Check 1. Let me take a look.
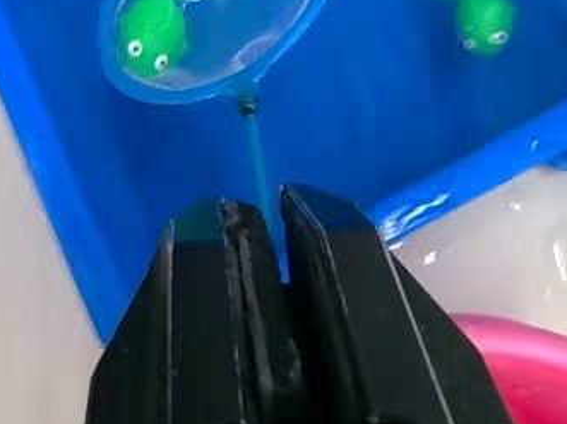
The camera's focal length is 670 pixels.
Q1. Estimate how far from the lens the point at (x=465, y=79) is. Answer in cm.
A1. 22.7

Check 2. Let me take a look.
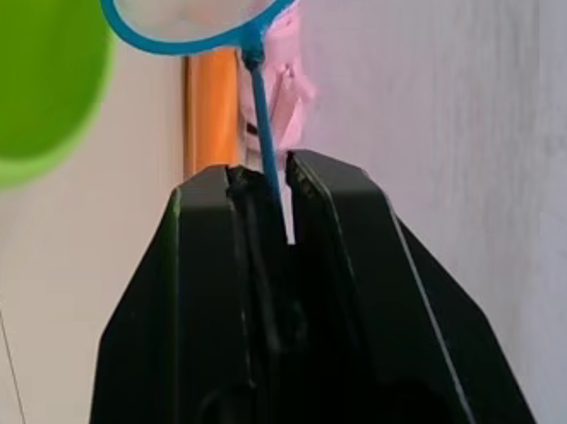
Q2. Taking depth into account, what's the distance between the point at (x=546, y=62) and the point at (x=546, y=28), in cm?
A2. 3.1

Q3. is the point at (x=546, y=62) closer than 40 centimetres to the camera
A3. No

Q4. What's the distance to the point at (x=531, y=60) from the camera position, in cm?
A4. 64.1

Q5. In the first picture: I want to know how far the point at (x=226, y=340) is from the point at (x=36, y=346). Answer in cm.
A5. 19.1

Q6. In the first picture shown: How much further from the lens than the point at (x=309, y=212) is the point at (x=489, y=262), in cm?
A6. 14.8

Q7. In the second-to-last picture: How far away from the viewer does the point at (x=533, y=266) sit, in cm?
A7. 22.5

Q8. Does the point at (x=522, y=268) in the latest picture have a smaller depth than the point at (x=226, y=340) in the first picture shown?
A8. No

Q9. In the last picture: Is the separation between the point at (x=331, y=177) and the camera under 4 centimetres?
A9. No

